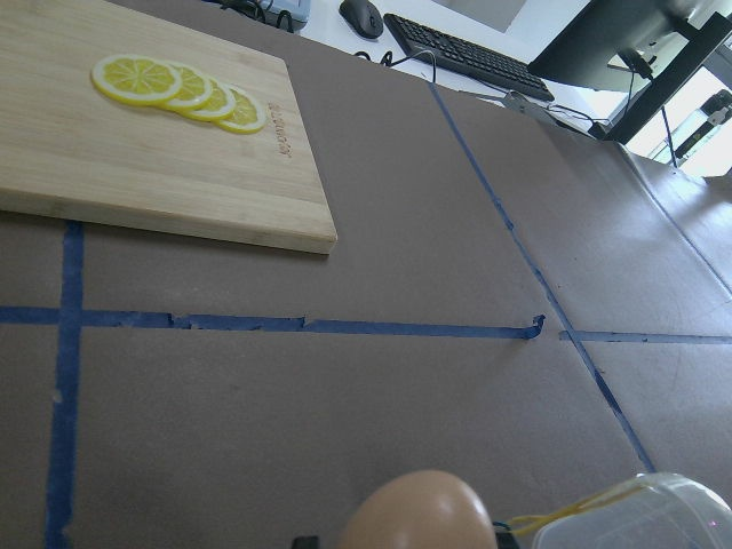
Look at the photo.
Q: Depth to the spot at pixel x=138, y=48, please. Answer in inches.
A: The spot at pixel x=138, y=48 sits about 16.5 inches away.
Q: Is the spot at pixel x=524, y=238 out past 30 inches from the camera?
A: no
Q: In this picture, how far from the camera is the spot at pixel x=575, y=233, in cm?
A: Somewhere near 62.4 centimeters.
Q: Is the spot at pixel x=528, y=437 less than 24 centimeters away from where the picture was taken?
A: no
